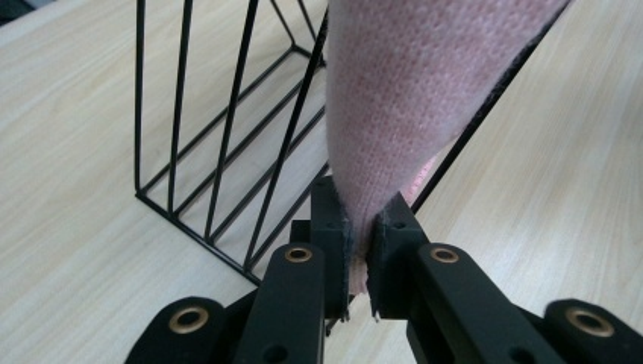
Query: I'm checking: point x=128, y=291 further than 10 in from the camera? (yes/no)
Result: no
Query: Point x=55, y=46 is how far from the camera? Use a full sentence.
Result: From the viewpoint of this photo, point x=55, y=46 is 294 mm away.
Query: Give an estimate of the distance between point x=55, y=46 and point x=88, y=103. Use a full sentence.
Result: The distance from point x=55, y=46 to point x=88, y=103 is 79 mm.
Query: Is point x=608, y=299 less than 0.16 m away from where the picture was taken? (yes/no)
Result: no
